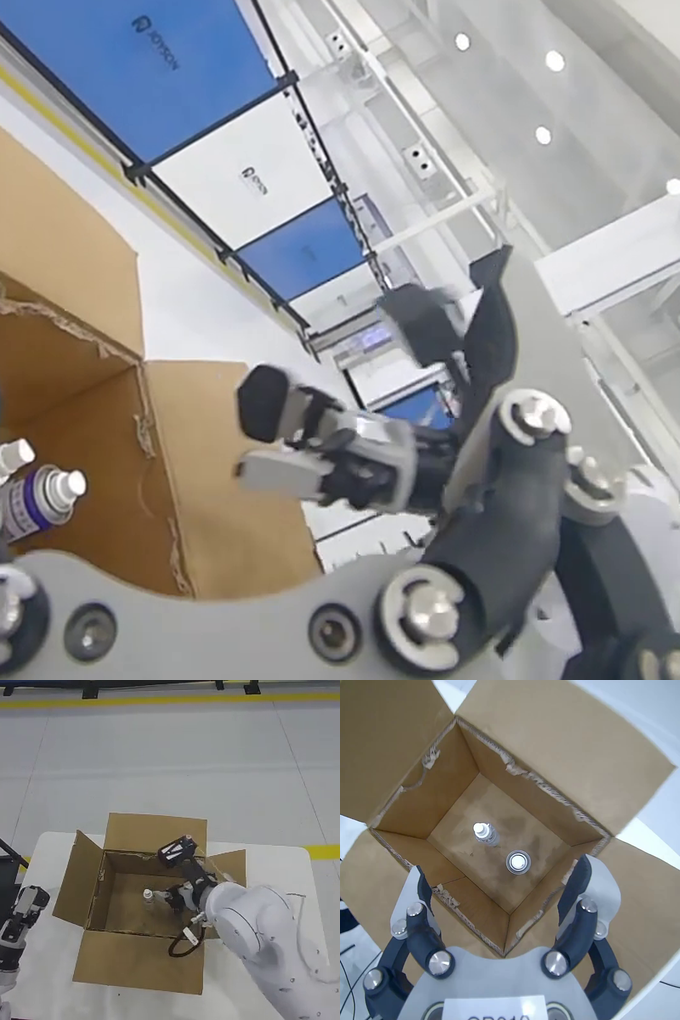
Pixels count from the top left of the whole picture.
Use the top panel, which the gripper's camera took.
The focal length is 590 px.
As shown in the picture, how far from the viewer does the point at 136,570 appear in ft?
1.555

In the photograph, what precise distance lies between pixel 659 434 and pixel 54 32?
8.413 meters

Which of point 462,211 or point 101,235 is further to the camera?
point 462,211

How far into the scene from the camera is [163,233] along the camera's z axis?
11.052ft

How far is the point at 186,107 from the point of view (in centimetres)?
292.1

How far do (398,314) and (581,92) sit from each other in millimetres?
8589

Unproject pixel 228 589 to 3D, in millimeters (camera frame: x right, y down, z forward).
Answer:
(-89, 198, 495)

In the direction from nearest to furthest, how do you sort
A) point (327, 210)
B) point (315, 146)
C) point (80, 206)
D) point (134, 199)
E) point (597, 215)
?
1. point (80, 206)
2. point (134, 199)
3. point (315, 146)
4. point (327, 210)
5. point (597, 215)

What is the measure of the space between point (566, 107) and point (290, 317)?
4899mm

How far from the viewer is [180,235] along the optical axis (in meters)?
3.695

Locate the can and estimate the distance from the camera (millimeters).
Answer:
[45, 498], 418 millimeters

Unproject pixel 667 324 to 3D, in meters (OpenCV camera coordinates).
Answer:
(4.245, -0.264, 8.607)

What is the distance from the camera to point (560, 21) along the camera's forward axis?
7.492 m

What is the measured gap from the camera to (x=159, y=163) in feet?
10.545

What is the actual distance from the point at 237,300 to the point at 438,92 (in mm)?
5998

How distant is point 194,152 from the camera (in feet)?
10.647

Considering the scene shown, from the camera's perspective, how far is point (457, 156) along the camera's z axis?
8.538 meters

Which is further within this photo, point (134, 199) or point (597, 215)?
point (597, 215)
